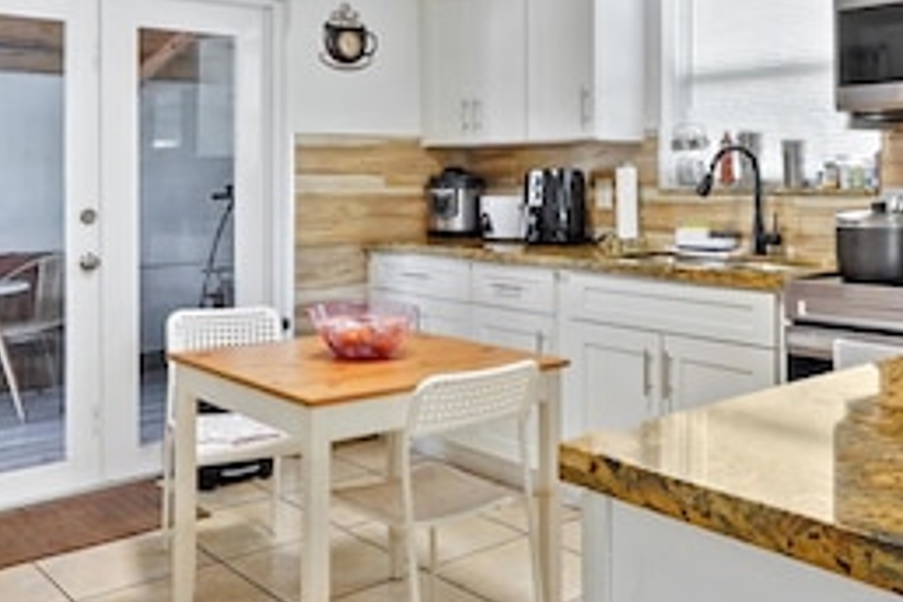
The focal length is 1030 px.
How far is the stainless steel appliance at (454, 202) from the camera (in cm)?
480.1
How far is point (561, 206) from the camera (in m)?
4.324
